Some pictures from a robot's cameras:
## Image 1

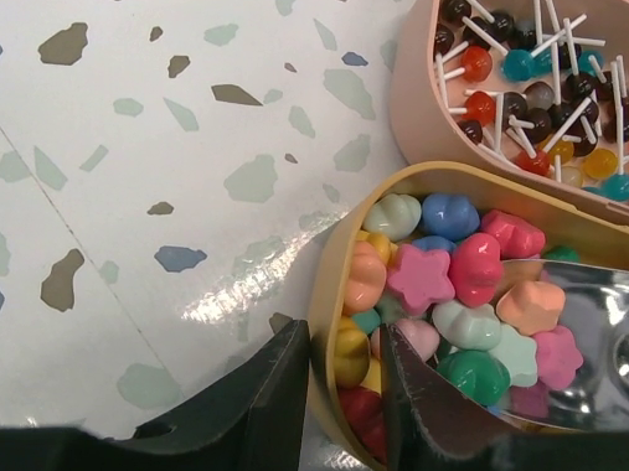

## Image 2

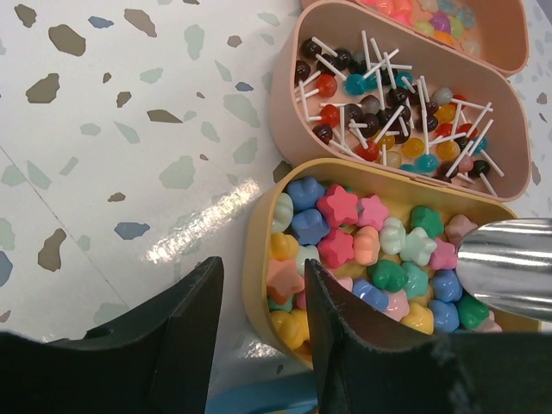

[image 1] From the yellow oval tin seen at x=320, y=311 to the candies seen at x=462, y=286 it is five centimetres.
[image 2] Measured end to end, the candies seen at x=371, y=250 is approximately two centimetres.
